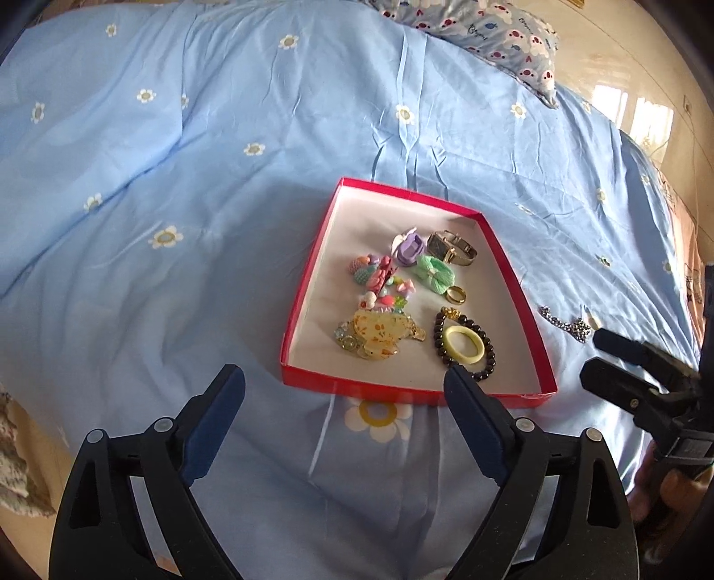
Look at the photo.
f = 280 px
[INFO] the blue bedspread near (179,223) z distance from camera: 321 mm
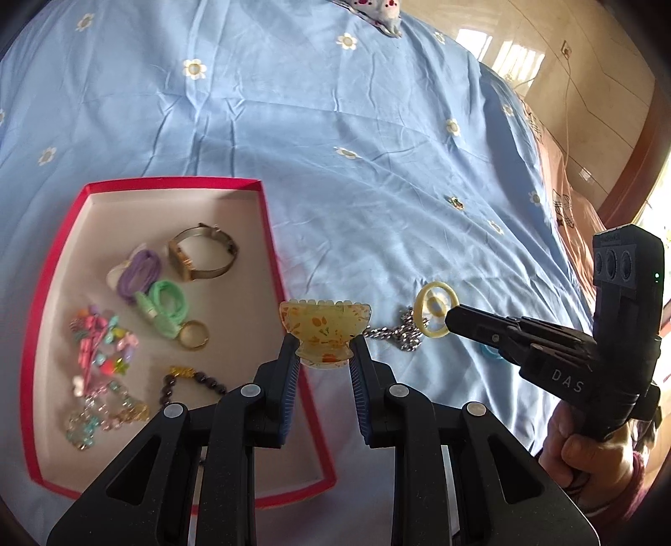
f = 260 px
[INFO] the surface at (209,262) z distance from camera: 212 mm
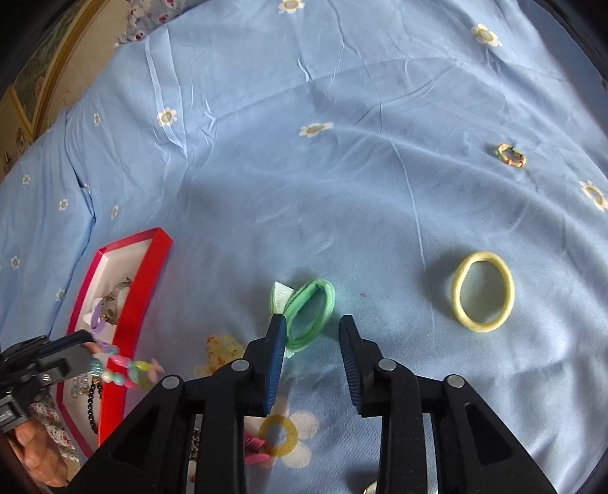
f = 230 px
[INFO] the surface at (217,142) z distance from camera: 353 mm
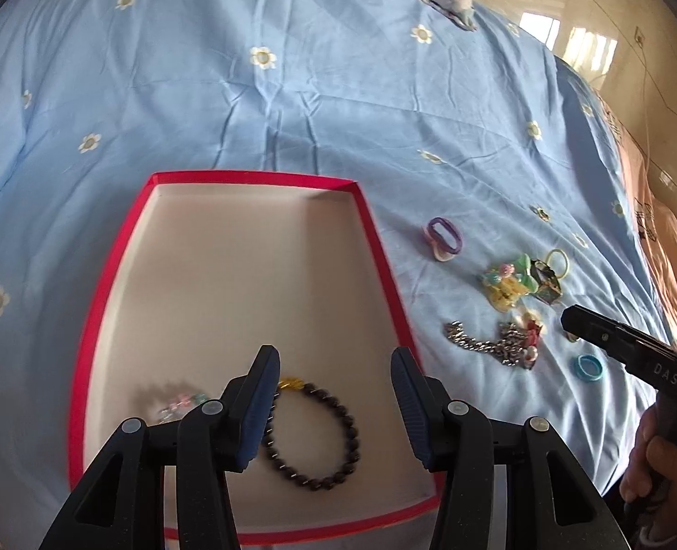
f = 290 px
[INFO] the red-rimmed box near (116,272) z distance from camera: 167 mm
